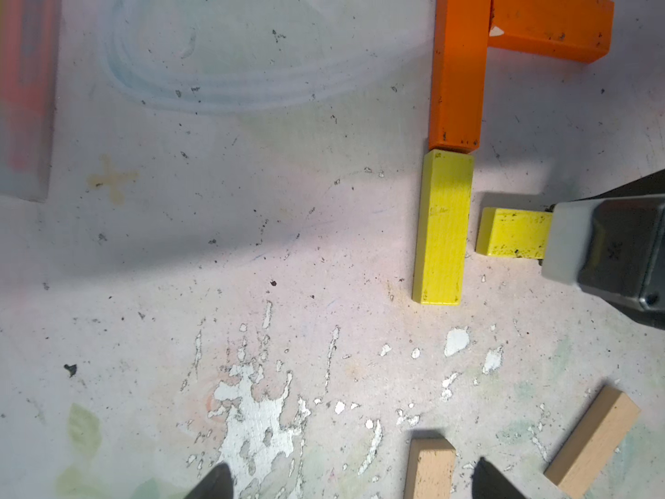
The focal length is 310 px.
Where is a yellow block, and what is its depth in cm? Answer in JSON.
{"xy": [448, 168], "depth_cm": 18.8}
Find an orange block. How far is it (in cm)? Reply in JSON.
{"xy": [564, 29], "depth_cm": 19.3}
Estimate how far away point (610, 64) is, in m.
0.218
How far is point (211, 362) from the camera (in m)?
0.188
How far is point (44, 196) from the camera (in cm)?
15.7
